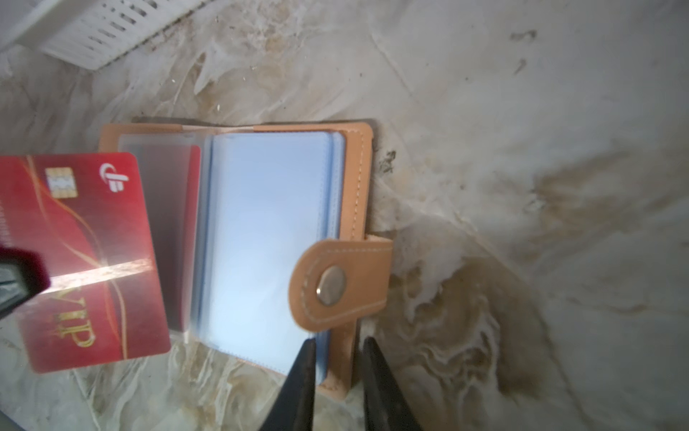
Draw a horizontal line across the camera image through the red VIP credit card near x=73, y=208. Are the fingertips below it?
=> Yes
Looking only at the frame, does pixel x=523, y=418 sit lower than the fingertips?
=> Yes
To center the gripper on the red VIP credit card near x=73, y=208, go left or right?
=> Left
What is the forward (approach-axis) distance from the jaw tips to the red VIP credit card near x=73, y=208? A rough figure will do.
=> 2 cm
